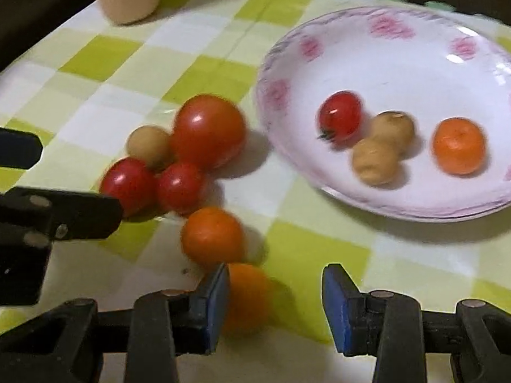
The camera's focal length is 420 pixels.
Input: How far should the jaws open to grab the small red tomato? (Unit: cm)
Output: Roughly 2.7 centimeters
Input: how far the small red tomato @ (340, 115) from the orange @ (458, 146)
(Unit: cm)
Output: Roughly 6.8 centimeters
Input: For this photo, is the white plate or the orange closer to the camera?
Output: The orange
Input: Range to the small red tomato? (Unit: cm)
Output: Roughly 23.4 centimeters
